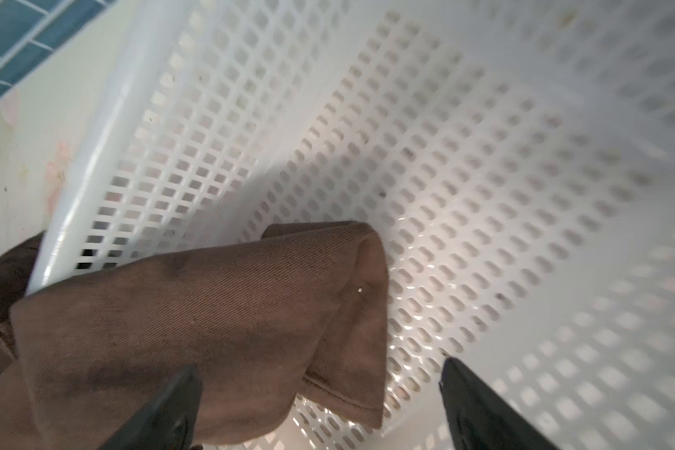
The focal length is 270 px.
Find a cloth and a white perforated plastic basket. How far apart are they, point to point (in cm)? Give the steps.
Cloth: at (269, 311), depth: about 15.5 cm
White perforated plastic basket: at (471, 108), depth: about 16.1 cm
Difference in the image plane: about 16.2 cm
Depth difference = 16.1 - 15.5 = 0.6 cm
Total distance = sqrt(difference in the image plane^2 + depth difference^2) = sqrt(16.2^2 + 0.6^2) = 16.2 cm
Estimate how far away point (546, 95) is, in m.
0.15
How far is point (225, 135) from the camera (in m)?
0.18
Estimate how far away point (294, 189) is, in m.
0.21
